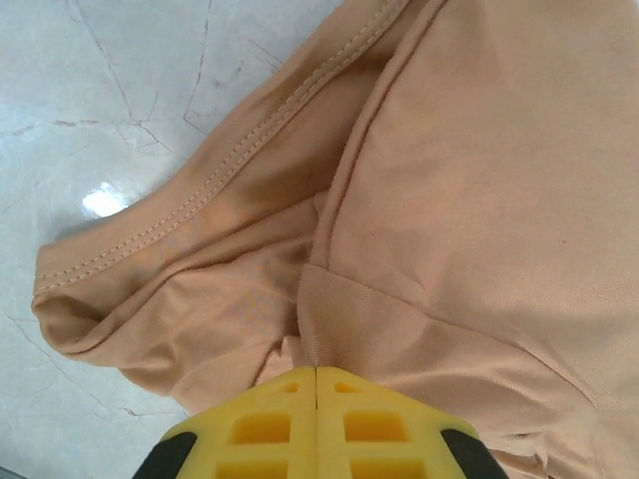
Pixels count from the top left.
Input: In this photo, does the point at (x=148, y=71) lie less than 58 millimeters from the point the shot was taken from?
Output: no
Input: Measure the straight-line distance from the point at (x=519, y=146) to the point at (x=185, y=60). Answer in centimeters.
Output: Straight line: 10.4 centimeters.
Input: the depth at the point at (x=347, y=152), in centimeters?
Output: 11.4 centimeters or so.
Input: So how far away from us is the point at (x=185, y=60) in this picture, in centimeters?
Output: Looks like 11.2 centimeters.
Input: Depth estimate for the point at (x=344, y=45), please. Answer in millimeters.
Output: It's about 111 millimeters away.
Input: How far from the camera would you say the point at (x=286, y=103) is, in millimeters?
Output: It's 116 millimeters away.
